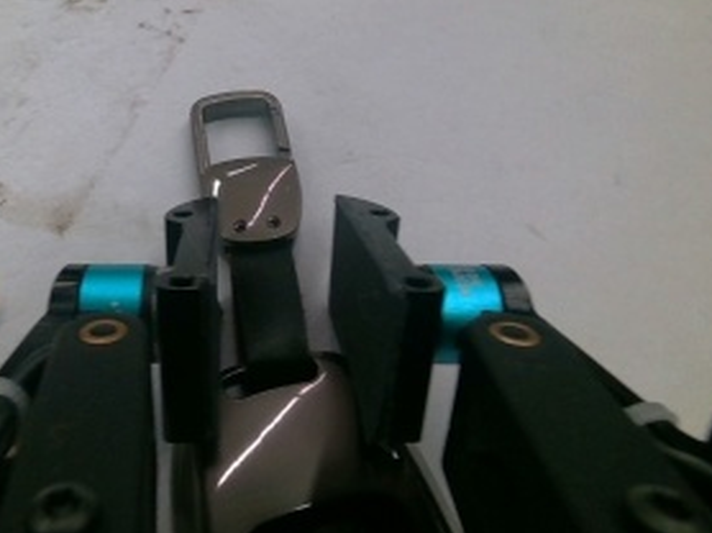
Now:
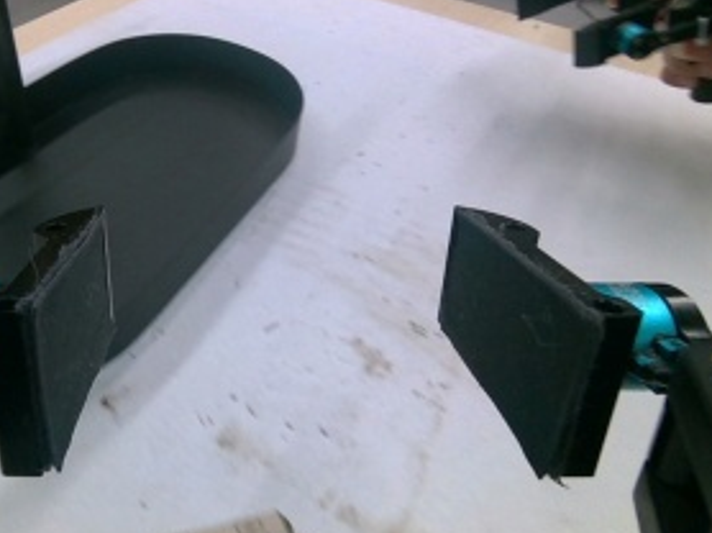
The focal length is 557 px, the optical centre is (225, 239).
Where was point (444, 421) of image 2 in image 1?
[180, 55]
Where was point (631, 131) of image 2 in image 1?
out of view
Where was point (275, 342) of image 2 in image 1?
out of view
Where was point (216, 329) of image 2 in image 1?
out of view
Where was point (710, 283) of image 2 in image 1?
out of view
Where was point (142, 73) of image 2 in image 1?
out of view
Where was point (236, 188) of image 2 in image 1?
out of view
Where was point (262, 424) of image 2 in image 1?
out of view
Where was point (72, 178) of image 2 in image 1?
out of view
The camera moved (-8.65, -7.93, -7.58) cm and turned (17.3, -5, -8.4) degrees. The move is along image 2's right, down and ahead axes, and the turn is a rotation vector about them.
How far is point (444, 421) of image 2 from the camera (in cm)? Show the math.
In image 1: (180, 55)
Lens distortion: small
Without the rotation = (180, 55) rotated by (-17.3, 5, 8.4) degrees = (244, 228)
Parallax in x = 244 − 444 = -200 px
Pixels from centre = 244 − 225 = 19 px
Depth = (focal length × move right − pixels from centre × move ahead) ÷ parallax = (557 × (-8.65) − 19 × (-7.58)) ÷ (-200) = (-4818.05 − (-144.02)) ÷ (-200) = -4674.03 ÷ (-200) = 23.4 cm
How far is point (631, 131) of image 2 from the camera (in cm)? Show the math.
In image 1: out of view, so can't triangulate
Estimated depth ≈ 41.9 cm
